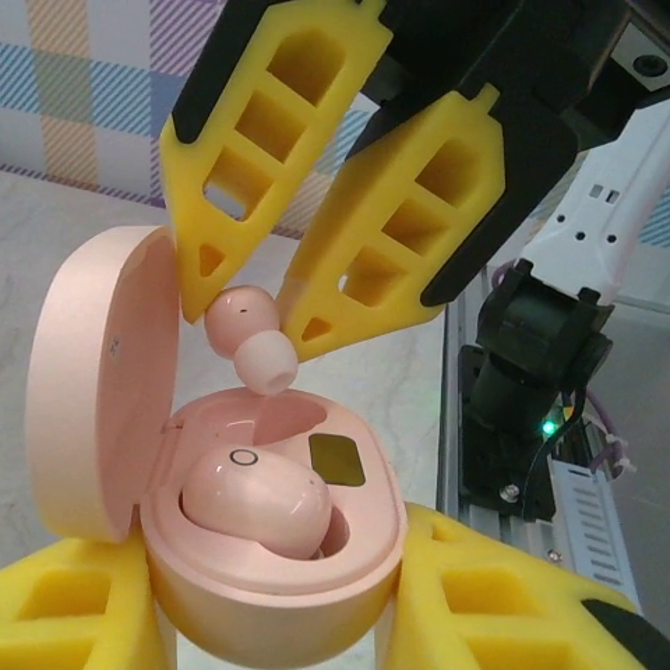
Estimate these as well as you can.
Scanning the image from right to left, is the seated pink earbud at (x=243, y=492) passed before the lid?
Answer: yes
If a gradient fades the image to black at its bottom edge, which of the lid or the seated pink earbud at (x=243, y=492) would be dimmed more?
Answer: the seated pink earbud
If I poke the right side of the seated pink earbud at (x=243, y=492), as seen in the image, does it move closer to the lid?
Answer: yes
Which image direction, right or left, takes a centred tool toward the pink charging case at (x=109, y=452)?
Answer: left
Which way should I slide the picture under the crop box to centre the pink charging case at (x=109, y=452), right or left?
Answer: right
